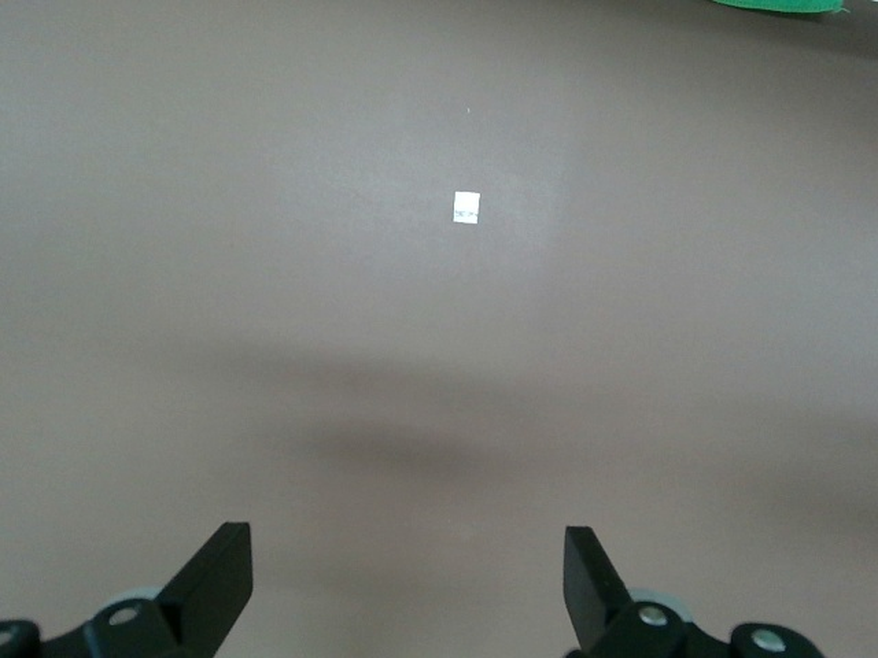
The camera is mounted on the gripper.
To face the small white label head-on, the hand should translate 3.1 centimetres to the right and 16.5 centimetres up.
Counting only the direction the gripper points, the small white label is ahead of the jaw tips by 38.4 centimetres.
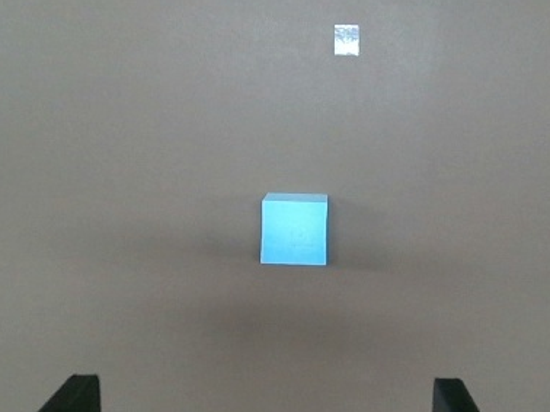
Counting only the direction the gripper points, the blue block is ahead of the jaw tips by 36.1 centimetres.
